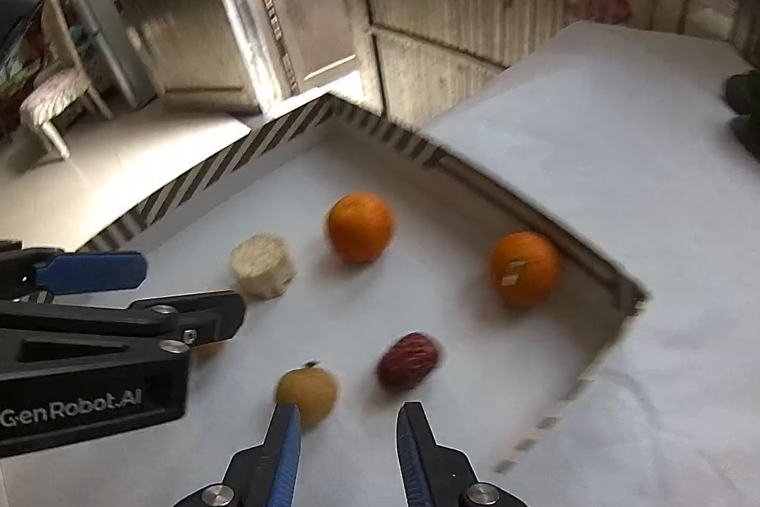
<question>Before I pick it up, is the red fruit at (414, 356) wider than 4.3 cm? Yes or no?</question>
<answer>no</answer>
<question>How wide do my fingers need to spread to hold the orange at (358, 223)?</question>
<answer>3.2 cm</answer>
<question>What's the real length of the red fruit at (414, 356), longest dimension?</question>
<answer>2.7 cm</answer>
